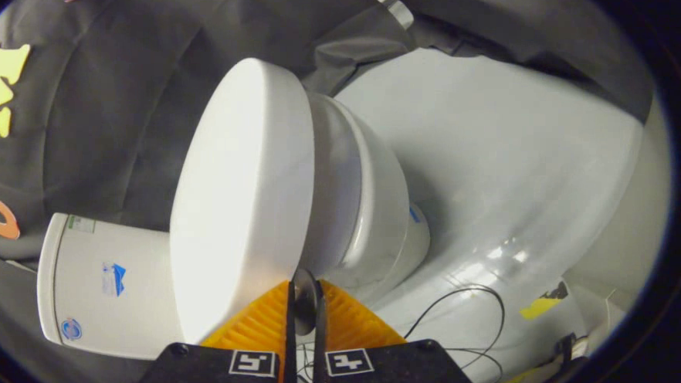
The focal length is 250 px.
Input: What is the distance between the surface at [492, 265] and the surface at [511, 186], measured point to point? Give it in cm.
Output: 19.6 cm
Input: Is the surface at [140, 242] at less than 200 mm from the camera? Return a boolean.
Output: false
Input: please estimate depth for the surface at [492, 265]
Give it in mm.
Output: 435 mm
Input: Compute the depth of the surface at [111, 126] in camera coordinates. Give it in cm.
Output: 57.7 cm
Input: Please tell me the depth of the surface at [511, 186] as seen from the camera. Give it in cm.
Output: 45.4 cm
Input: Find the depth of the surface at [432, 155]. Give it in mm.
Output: 600 mm
